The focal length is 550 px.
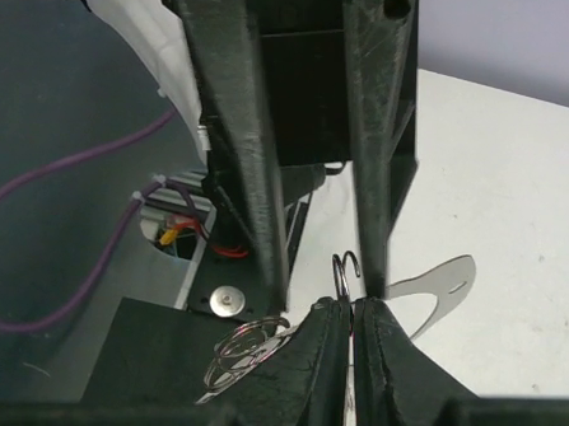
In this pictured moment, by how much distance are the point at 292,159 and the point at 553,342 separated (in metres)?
0.398

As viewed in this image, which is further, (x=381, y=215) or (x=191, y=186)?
(x=191, y=186)

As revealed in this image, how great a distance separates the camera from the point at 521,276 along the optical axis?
1.720ft

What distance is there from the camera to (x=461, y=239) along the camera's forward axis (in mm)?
544

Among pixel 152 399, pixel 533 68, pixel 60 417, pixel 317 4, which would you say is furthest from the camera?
pixel 533 68

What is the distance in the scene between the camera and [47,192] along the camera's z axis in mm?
549

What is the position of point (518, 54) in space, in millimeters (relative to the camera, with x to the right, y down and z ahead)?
(276, -188, 630)

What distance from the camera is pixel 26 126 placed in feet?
1.929

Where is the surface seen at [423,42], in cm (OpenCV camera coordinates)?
(16.7, -20.4, 65.6)

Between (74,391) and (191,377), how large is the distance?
9.0 centimetres

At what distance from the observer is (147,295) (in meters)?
0.497

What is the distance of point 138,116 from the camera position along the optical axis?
60.2 cm

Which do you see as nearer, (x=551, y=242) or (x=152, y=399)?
(x=152, y=399)

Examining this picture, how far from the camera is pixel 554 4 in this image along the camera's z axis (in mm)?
566

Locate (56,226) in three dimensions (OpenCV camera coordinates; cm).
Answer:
(-20.3, 1.4, 53.1)

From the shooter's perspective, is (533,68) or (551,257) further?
(533,68)

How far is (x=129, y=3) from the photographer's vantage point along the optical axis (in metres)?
0.467

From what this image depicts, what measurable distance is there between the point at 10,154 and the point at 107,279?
16.8 centimetres

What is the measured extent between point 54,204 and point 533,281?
465 millimetres

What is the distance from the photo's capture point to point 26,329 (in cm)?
47.9

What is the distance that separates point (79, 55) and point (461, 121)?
429 mm

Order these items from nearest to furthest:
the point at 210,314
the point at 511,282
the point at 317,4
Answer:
the point at 317,4 < the point at 210,314 < the point at 511,282

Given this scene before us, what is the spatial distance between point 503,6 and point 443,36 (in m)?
0.076
